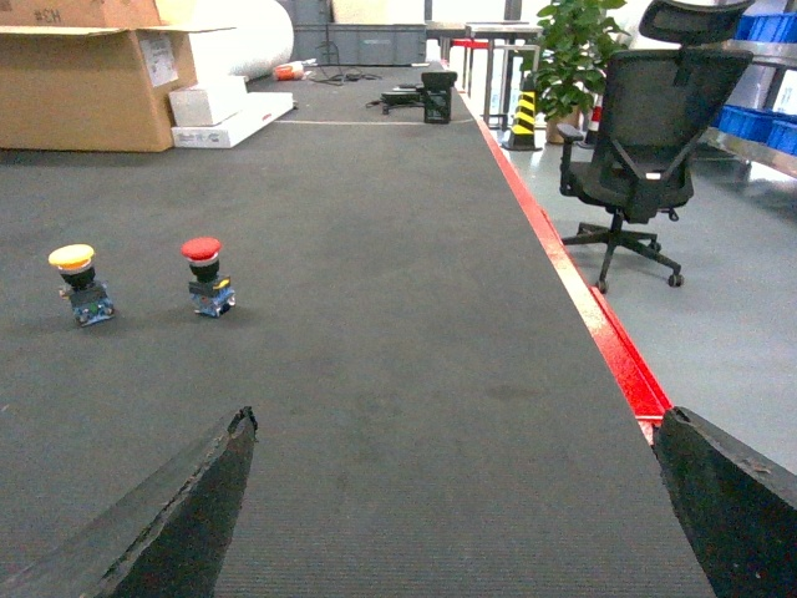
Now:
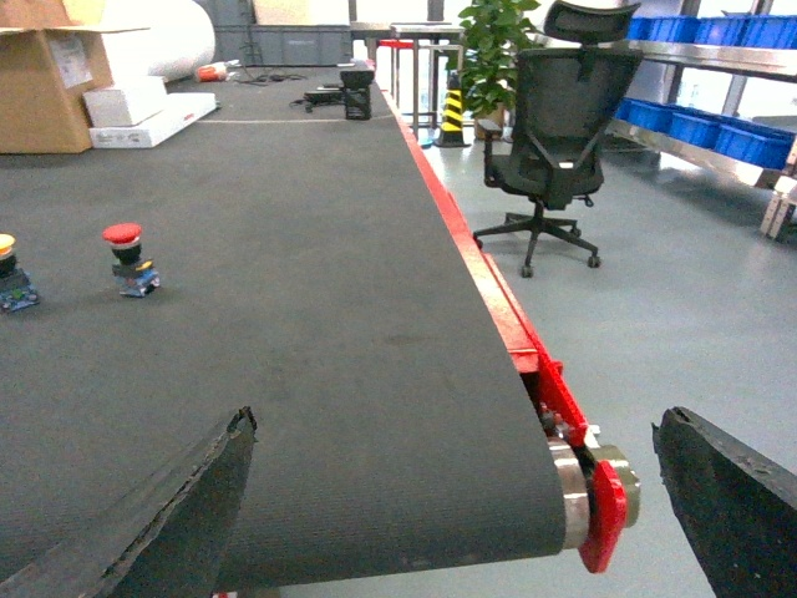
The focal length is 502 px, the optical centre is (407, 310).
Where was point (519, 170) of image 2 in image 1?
[600, 179]
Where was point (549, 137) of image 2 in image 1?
[636, 145]
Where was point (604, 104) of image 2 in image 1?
[700, 110]
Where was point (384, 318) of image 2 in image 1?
[482, 361]
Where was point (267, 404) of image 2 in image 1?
[352, 465]
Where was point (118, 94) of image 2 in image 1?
[201, 93]
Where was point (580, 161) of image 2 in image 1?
[669, 172]
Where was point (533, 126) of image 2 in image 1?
[619, 133]
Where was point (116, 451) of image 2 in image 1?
hidden
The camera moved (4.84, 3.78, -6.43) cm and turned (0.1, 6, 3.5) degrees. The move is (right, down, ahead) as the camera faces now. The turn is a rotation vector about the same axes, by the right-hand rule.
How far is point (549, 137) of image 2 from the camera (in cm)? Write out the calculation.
Match in image 1: (636, 145)
Lens distortion: small
Corrected for the turn = (636, 145) rotated by (-0.1, -6, -3.5) degrees = (565, 141)
Shift in x = 565 - 549 = 16 px
Pixels from centre = 565 - 407 = 158 px
Depth = (focal length · move right - pixels from centre · move ahead) / shift = (502 · 4.84 - 158 · (-6.43)) / 16 = (2429.68 - (-1015.94)) / 16 = 3445.62 / 16 = 215.4 cm
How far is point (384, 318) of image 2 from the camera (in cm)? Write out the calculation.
Match in image 1: (482, 361)
Lens distortion: small
Corrected for the turn = (482, 361) rotated by (-0.1, -6, -3.5) degrees = (432, 358)
Shift in x = 432 - 384 = 48 px
Pixels from centre = 432 - 407 = 25 px
Depth = (focal length · move right - pixels from centre · move ahead) / shift = (502 · 4.84 - 25 · (-6.43)) / 48 = (2429.68 - (-160.75)) / 48 = 2590.43 / 48 = 54.0 cm
